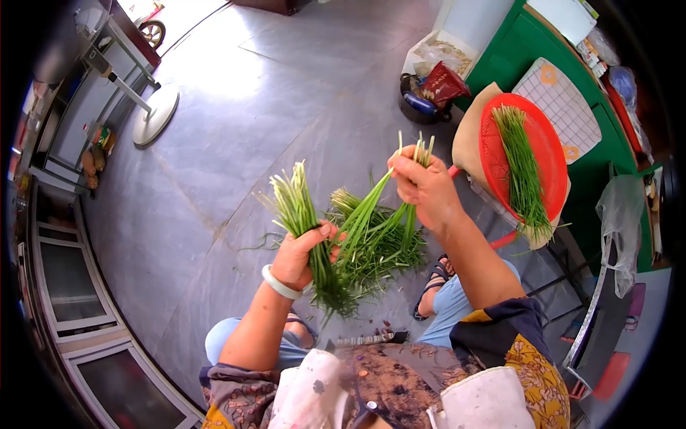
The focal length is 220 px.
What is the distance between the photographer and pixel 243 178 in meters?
0.790

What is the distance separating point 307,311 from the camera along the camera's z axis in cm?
71.4

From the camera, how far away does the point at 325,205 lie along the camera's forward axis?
794 mm

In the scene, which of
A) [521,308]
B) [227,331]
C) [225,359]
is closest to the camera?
[521,308]

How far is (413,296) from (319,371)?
0.624 m

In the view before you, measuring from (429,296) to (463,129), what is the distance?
20.53 inches

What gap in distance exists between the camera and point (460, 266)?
0.927 ft

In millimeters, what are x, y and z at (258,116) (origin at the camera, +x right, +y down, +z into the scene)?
(-361, -407, 852)

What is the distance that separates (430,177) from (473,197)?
685 millimetres

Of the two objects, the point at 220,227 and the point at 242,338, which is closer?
the point at 242,338

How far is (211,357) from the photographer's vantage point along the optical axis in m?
0.280

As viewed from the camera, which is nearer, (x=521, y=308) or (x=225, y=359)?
(x=521, y=308)

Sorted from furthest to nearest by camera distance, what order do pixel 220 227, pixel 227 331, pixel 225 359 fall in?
pixel 220 227 → pixel 227 331 → pixel 225 359

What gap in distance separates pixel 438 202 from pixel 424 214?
0.038 metres

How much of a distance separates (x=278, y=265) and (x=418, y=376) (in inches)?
9.96

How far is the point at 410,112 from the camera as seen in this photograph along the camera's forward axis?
81.6cm

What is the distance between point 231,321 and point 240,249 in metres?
0.447

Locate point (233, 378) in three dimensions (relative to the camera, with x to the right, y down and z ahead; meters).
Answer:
(-0.155, 0.244, 0.216)

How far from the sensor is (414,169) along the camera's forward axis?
0.259 m

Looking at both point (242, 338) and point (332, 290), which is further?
point (332, 290)

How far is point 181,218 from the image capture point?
0.762 metres

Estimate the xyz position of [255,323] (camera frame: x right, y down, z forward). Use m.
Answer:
(-0.127, 0.170, 0.276)

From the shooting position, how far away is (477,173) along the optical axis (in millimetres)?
442
